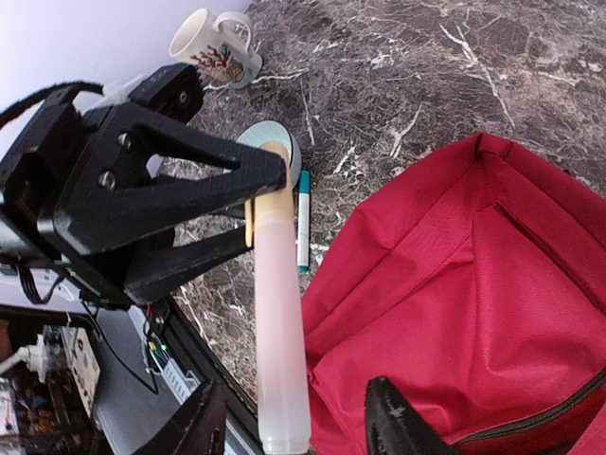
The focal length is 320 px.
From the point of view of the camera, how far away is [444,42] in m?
0.316

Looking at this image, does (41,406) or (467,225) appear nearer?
(467,225)

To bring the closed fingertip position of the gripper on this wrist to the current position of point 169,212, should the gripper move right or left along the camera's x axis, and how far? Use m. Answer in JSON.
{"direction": "left", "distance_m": 0.042}

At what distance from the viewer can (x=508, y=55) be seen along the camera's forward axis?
265 millimetres

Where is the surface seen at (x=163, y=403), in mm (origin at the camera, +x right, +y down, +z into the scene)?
(-231, 308, 482)

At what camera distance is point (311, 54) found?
1.454 feet

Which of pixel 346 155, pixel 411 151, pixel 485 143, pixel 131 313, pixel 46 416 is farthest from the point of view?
pixel 46 416

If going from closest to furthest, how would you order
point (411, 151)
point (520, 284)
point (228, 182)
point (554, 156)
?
point (228, 182), point (520, 284), point (554, 156), point (411, 151)

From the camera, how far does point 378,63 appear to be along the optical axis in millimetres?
368

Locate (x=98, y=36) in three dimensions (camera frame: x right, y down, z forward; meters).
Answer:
(-0.377, -0.369, 0.472)

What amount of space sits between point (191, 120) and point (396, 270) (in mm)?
512

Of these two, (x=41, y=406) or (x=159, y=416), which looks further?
(x=41, y=406)

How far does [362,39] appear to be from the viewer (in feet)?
1.282

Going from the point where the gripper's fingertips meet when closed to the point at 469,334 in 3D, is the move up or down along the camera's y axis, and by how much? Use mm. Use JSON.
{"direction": "down", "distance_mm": 29}

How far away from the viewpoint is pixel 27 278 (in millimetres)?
116

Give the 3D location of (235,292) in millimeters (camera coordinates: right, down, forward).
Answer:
(-81, 88, 432)

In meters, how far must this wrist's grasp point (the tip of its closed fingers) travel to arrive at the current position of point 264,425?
0.018

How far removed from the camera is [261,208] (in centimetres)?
11.4

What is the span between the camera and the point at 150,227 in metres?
0.103

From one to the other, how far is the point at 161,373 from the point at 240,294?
241 mm

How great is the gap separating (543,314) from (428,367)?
0.327ft

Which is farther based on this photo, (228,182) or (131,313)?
(131,313)

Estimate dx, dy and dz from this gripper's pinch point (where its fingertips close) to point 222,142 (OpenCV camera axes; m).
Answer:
(-0.028, -0.085, 0.026)

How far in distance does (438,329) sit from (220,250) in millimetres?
189

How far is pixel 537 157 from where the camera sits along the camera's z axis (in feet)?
0.603

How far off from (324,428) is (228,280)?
241mm

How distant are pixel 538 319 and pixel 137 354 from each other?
64.0 centimetres
